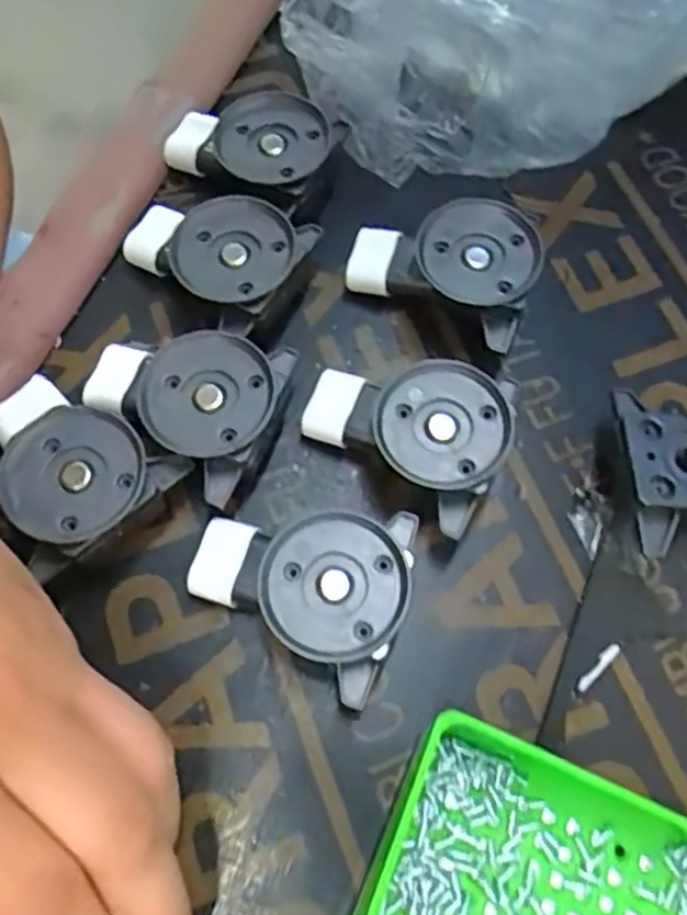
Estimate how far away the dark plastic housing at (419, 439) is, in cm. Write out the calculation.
Edge pixels: (320, 374), (497, 471)
True span ~ 6.6 cm
Span in the image = sqrt((497 - 320)**2 + (471 - 374)**2) = 202 px
Focal length ~ 730 px
Depth = focal length * true span / span in the image = 730 * 6.6 / 202 = 23.9 cm
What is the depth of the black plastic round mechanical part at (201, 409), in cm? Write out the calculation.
Edge pixels: (107, 346), (261, 457)
True span ~ 6.2 cm
Span in the image = sqrt((261 - 107)**2 + (457 - 346)**2) = 190 px
Depth = focal length * true span / span in the image = 730 * 6.2 / 190 = 23.8 cm
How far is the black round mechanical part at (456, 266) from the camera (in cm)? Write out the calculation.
Edge pixels: (357, 233), (525, 303)
True span ~ 6.6 cm
Span in the image = sqrt((525 - 357)**2 + (303 - 233)**2) = 182 px
Depth = focal length * true span / span in the image = 730 * 6.6 / 182 = 26.5 cm
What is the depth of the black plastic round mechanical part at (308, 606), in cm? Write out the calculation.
Edge pixels: (187, 588), (411, 588)
True span ~ 6.8 cm
Span in the image = 411 - 187 = 224 px
Depth = focal length * true span / span in the image = 730 * 6.8 / 224 = 22.2 cm
